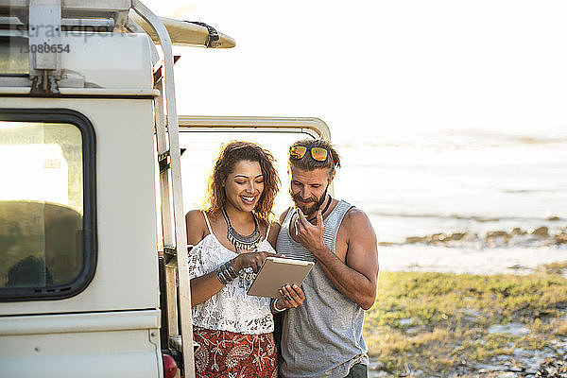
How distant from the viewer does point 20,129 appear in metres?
2.56

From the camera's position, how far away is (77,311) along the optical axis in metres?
2.54

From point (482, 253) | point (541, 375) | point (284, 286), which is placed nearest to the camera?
point (284, 286)

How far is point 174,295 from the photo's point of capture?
2.94 meters

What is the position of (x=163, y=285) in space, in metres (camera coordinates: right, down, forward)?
(-0.51, 0.41, 3.38)

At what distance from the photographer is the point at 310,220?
3.70m

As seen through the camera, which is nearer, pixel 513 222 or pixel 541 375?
pixel 541 375

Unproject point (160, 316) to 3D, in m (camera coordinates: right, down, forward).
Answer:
(-0.40, 0.41, 2.58)

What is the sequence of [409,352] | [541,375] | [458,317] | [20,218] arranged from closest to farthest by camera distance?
[20,218], [541,375], [409,352], [458,317]

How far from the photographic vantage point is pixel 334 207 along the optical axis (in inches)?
146

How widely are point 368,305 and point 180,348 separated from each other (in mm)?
1113

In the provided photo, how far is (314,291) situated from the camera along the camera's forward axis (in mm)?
3621

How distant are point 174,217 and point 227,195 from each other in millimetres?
883

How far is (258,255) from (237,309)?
0.35 metres

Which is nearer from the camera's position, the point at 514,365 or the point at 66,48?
the point at 66,48

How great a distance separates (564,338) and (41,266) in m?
10.4

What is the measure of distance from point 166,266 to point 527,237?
19.0 m

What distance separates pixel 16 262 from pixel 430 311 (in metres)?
11.7

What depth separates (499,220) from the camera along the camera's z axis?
70.9 feet

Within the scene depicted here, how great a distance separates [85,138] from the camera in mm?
2590

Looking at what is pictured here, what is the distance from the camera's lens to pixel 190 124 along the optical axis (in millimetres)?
3994

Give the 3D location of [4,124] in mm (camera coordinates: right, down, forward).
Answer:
(-891, -207, 2549)

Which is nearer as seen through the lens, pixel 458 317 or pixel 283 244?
pixel 283 244
